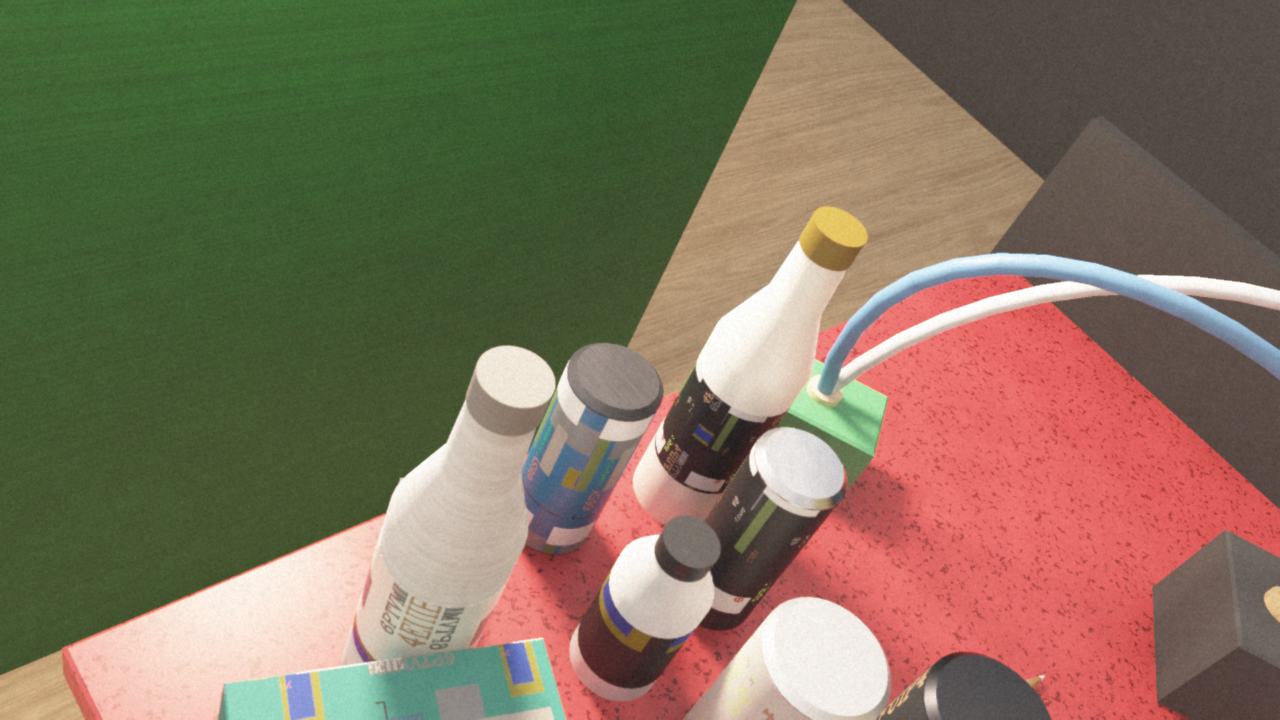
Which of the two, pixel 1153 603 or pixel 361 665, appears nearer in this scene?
pixel 361 665

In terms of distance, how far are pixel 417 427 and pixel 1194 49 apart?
2043 mm

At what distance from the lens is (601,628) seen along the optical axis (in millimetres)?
554

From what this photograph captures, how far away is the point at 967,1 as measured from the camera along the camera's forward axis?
2821 mm

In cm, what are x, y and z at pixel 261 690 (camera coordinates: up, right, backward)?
(-13.6, -15.6, -44.3)

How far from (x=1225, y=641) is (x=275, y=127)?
756 millimetres

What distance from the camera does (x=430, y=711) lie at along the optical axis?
0.46 metres

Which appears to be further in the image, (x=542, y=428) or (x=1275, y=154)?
(x=1275, y=154)

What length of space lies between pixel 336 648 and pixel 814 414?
32.7 cm

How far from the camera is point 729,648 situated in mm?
630

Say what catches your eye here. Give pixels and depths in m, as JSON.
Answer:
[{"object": "bottle", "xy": [646, 609], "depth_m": 0.526}]

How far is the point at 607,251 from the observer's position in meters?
1.29

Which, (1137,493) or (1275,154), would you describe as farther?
(1275,154)

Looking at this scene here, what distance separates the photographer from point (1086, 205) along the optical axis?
96.5 centimetres

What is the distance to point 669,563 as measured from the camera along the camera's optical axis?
515 millimetres

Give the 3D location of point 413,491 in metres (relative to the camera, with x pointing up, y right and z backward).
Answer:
(-0.054, -0.092, -0.439)

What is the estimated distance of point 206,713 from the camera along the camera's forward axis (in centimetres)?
50.6

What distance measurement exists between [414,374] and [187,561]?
1.077 ft
